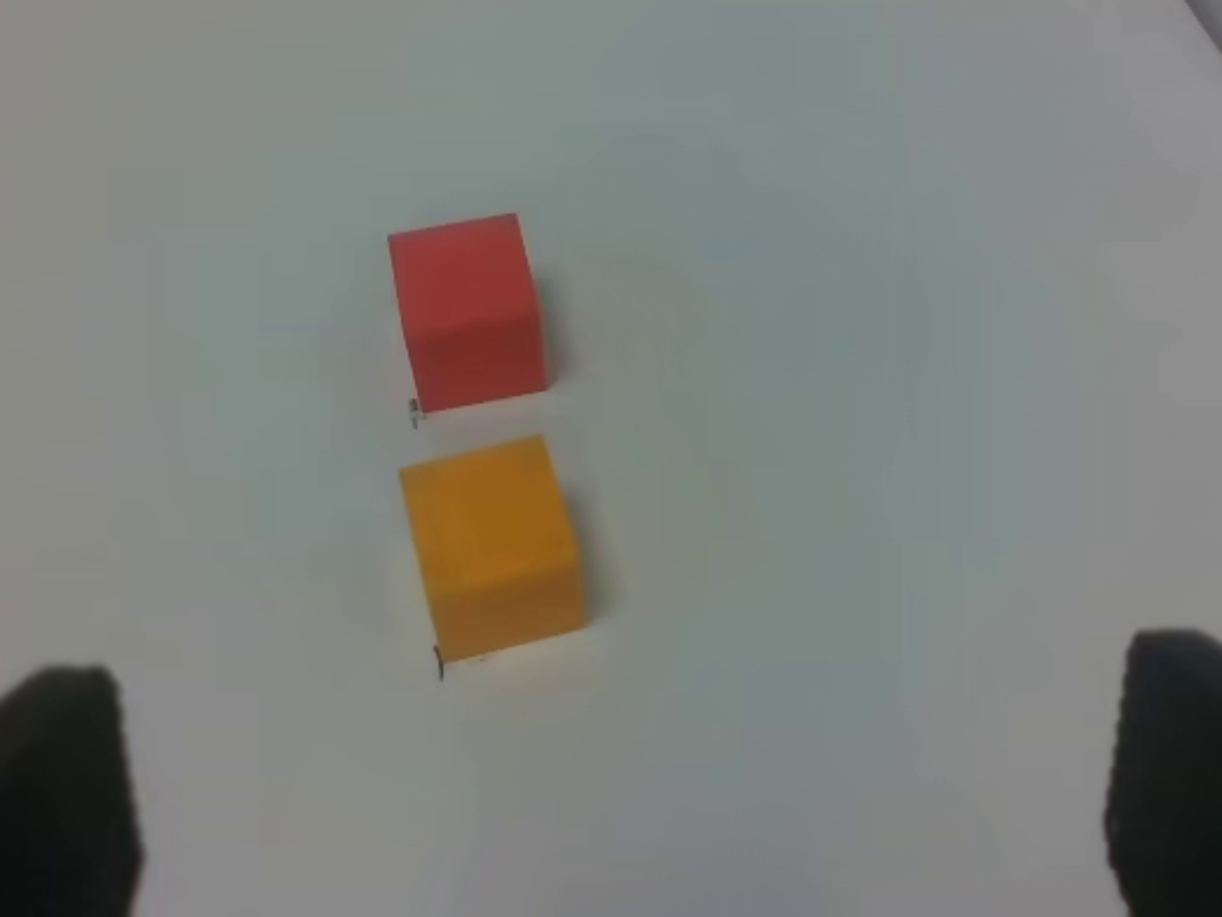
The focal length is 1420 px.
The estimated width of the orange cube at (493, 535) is 4 centimetres.
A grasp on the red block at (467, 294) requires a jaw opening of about 4 centimetres.
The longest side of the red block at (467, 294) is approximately 6 centimetres.
